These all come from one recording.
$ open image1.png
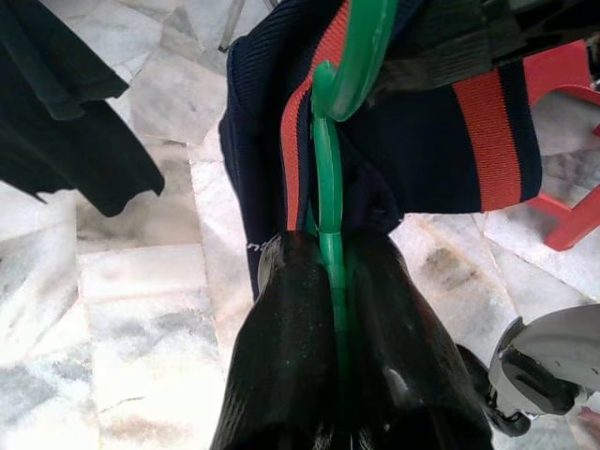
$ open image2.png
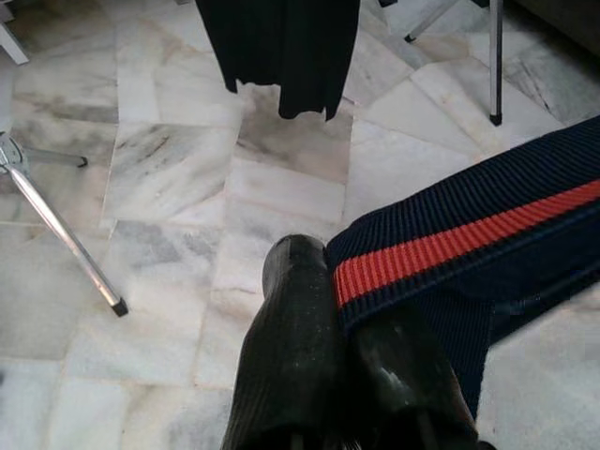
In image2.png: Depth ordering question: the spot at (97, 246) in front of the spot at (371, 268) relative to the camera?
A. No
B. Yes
A
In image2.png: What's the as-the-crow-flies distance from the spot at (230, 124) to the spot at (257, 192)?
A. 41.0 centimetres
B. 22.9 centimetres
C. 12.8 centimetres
B
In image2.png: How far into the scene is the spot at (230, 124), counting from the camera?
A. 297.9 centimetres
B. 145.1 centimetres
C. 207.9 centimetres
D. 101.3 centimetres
D
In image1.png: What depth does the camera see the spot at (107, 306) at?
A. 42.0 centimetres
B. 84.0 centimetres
B
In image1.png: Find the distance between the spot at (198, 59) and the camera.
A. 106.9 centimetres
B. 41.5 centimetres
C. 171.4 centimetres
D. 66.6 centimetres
A
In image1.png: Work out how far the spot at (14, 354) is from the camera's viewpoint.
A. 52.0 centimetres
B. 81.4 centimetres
B
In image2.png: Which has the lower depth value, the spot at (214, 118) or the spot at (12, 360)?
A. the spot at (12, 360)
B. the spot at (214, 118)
A
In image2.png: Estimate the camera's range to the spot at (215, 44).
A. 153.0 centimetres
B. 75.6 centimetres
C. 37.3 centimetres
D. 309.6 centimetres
B
